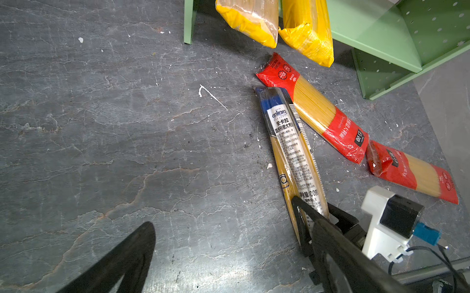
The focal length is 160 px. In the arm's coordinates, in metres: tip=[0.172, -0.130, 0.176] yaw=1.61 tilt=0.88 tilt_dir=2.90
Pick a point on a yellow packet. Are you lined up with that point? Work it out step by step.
Yellow packet: at (306, 33)
Spot straight below the gripper: (197, 217)
Error right in the image ≈ 0.101 m
Error up in the image ≈ 0.204 m
Image right, in the arm's axes = (cos(yaw), sin(yaw)) = (cos(1.61), sin(1.61)) = (-0.039, 0.999)
Image up, in the arm's axes = (-sin(yaw), cos(yaw)) = (-0.999, -0.039)
Move = error right × image right + error up × image up = 0.101 × (-0.039, 0.999) + 0.204 × (-0.999, -0.039) = (-0.208, 0.093) m
New position = tip + move = (0.172, -0.130) + (-0.208, 0.093) = (-0.036, -0.037) m
Length of the move = √((-0.208)² + 0.093²) = 0.228 m
Lined up (within 0.02 m)? 0.228 ≥ 0.02, so no
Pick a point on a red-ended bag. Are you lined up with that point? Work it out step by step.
Red-ended bag: at (325, 118)
Spot straight below the gripper: (197, 217)
Error right in the image ≈ 0.255 m
Error up in the image ≈ 0.178 m
Image right, in the arm's axes = (cos(yaw), sin(yaw)) = (cos(1.61), sin(1.61)) = (-0.039, 0.999)
Image up, in the arm's axes = (-sin(yaw), cos(yaw)) = (-0.999, -0.039)
Move = error right × image right + error up × image up = 0.255 × (-0.039, 0.999) + 0.178 × (-0.999, -0.039) = (-0.188, 0.248) m
New position = tip + move = (0.172, -0.130) + (-0.188, 0.248) = (-0.016, 0.118) m
Length of the move = √((-0.188)² + 0.248²) = 0.311 m
Lined up (within 0.02 m)? 0.311 ≥ 0.02, so no
